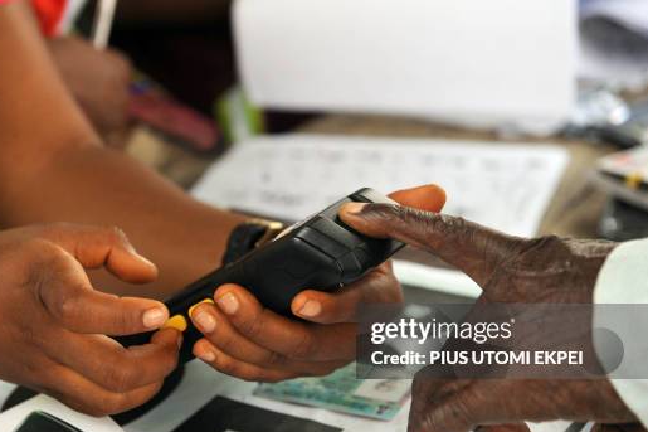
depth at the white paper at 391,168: 108.9 centimetres
